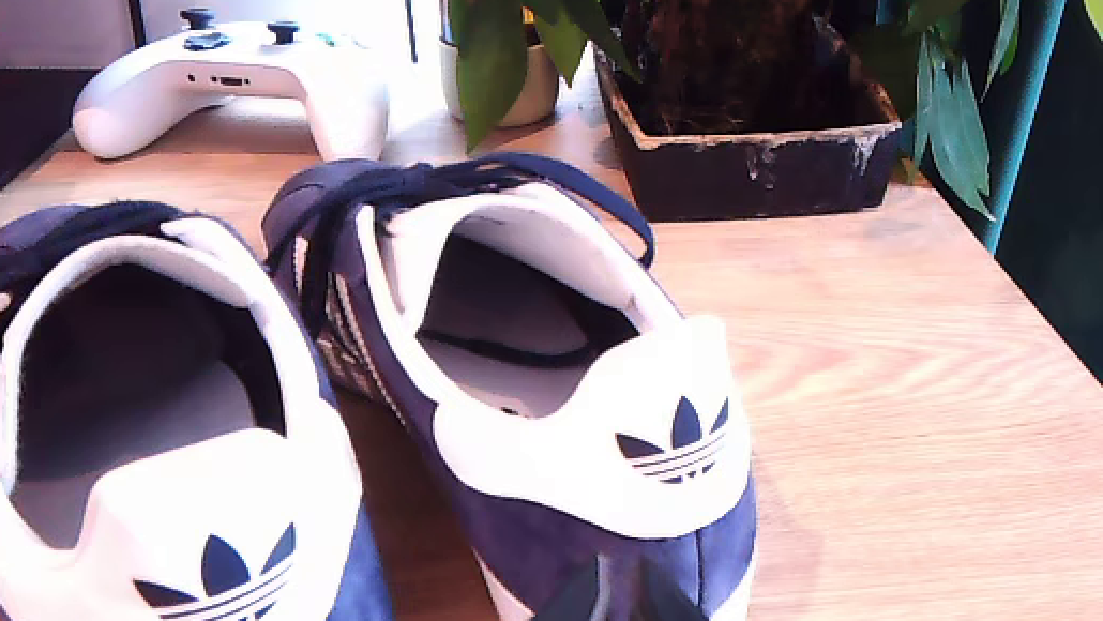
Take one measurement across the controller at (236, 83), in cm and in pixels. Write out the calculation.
Physical size ~ 14.3 cm
Opposite edges: (91, 82), (384, 85)
Apparent size = sqrt((384 - 91)**2 + (85 - 82)**2) = 293 px
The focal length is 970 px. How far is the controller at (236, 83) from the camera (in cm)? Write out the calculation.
Depth = focal length * physical size / apparent size = 970 * 14.3 / 293 = 47.3 cm
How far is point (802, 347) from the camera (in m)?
0.369
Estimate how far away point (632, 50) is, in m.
0.467
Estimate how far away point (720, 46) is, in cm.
47.5
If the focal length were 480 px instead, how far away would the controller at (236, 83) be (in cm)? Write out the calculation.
Depth = focal length * physical size / apparent size = 480 * 14.3 / 293 = 23.4 cm
